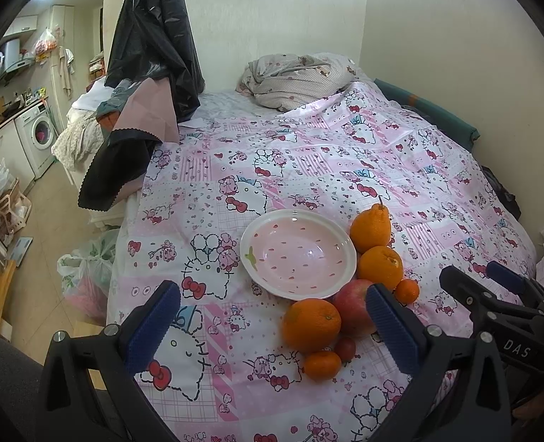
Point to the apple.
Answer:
[352, 305]

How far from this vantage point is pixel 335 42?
1313mm

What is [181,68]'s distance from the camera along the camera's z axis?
600 mm

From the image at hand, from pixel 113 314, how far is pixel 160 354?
4.26 inches

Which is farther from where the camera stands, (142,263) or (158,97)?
(158,97)

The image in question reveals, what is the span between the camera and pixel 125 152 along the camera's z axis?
1.334 ft

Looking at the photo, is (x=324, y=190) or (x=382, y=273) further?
(x=324, y=190)

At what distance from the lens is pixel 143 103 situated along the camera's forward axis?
1.507ft

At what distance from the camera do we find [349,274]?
0.328 meters

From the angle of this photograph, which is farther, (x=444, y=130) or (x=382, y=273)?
(x=444, y=130)

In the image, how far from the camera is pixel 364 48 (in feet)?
4.298

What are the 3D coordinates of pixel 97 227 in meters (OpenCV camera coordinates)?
(-0.906, 0.032, 0.867)

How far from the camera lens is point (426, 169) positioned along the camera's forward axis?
2.057ft

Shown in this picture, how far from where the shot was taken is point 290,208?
0.466 meters

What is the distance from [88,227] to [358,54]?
235.1cm

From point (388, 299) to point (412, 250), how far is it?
1.276 feet

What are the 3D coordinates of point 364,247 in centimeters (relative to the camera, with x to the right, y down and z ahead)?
(16.8, 4.9, 37.2)

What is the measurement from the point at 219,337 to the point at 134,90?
24.73 inches

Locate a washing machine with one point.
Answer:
(36, 135)
